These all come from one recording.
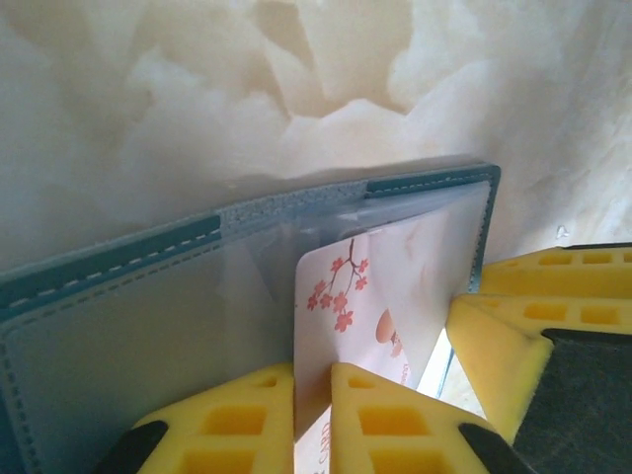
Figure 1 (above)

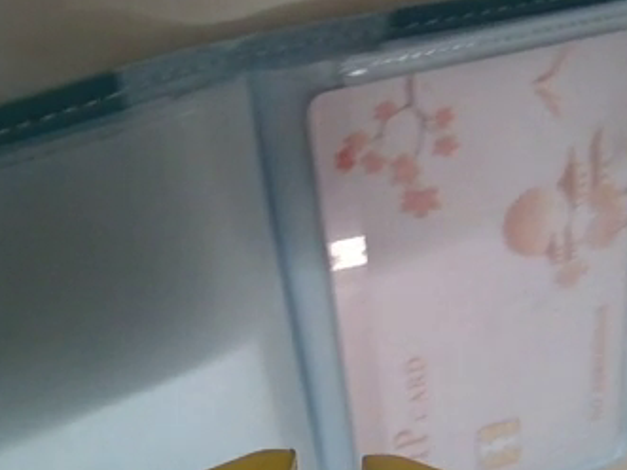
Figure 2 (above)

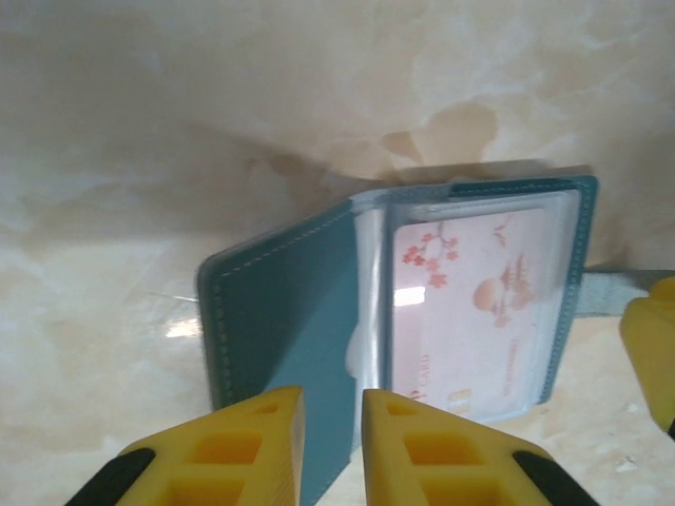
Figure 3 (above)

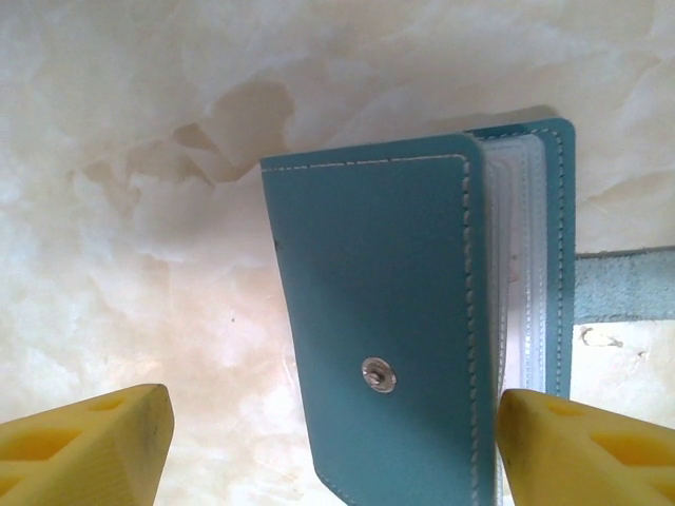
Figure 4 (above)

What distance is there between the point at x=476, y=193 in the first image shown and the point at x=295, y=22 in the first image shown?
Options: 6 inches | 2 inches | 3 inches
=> 3 inches
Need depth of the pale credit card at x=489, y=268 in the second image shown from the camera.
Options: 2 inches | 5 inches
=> 5 inches
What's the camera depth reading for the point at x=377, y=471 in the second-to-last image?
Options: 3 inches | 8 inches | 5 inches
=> 3 inches
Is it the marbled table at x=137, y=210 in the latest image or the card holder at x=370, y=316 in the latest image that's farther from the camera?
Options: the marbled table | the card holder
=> the marbled table
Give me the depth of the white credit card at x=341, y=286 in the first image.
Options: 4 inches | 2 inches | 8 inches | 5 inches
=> 4 inches
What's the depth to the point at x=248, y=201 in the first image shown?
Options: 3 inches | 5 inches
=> 3 inches
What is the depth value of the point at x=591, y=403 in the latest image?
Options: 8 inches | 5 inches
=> 5 inches
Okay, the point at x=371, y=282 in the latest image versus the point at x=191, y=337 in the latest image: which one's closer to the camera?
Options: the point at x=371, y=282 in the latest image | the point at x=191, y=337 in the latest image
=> the point at x=371, y=282 in the latest image
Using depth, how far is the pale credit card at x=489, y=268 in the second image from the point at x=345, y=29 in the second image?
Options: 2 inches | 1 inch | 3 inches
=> 2 inches
